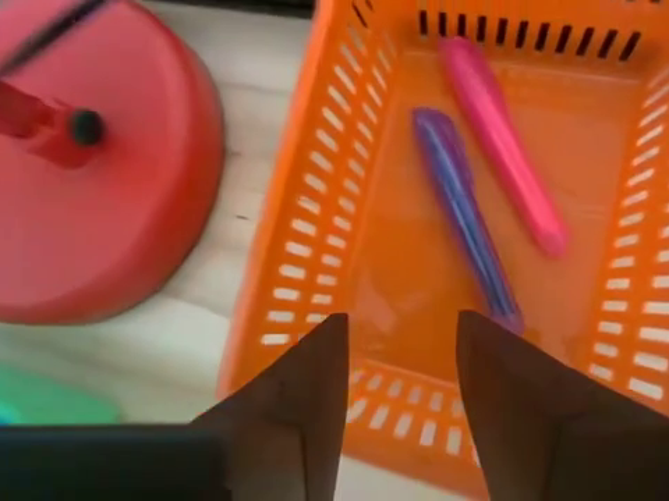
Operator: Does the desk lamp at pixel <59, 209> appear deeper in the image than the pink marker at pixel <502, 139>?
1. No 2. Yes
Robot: 2. Yes
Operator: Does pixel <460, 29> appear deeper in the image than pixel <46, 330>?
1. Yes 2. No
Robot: 2. No
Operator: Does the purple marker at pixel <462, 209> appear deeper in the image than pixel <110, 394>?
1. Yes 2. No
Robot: 2. No
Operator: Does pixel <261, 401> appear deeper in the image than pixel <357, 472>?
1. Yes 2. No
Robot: 2. No
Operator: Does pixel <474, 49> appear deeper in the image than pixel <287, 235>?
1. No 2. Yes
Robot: 2. Yes
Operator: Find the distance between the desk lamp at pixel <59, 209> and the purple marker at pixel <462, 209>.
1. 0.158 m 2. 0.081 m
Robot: 1. 0.158 m
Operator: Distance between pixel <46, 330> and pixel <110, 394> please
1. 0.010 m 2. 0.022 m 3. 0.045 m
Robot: 3. 0.045 m
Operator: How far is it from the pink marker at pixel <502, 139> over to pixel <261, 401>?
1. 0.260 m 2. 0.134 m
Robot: 2. 0.134 m
